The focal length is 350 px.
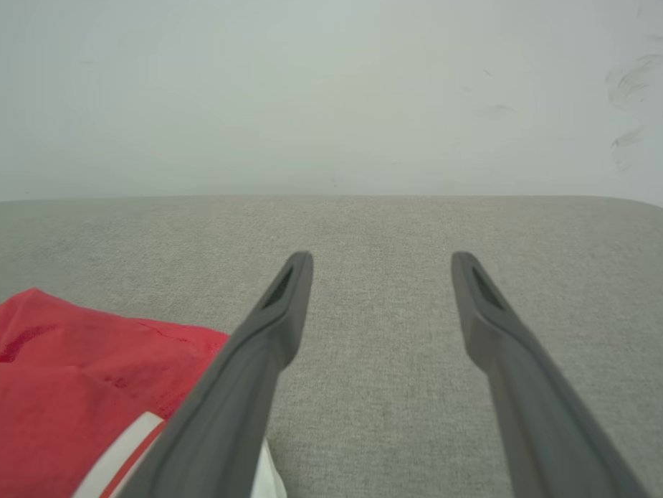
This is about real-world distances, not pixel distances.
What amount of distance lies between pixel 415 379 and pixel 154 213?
38.4cm

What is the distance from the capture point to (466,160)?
552mm

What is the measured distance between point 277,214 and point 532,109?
0.41m

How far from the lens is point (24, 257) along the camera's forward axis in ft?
1.31

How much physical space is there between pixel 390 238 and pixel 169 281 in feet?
0.68

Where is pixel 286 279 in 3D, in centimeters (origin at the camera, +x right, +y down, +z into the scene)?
(-1.2, 0.8, 9.7)

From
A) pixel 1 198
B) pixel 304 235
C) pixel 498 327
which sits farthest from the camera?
pixel 1 198

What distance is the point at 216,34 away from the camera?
518 mm

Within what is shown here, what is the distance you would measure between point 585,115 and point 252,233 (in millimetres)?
512

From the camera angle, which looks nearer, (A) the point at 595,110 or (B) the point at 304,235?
(B) the point at 304,235

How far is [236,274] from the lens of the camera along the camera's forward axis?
328 mm

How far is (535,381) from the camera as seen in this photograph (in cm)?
6.4

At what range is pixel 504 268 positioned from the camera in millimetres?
296

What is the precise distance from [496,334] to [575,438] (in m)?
0.03

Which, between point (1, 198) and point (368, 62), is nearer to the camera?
point (368, 62)

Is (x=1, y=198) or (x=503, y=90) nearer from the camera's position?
(x=503, y=90)

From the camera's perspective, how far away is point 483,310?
81 millimetres

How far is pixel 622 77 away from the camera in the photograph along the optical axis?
0.44 m

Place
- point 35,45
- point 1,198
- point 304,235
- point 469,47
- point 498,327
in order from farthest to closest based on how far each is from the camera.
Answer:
point 1,198 > point 35,45 > point 469,47 > point 304,235 > point 498,327

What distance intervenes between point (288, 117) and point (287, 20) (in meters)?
0.14

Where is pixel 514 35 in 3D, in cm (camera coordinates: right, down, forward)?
(25.0, -29.5, 44.1)

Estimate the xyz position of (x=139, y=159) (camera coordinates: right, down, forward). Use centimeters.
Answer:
(-34.2, -16.0, 66.4)

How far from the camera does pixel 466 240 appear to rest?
336 millimetres
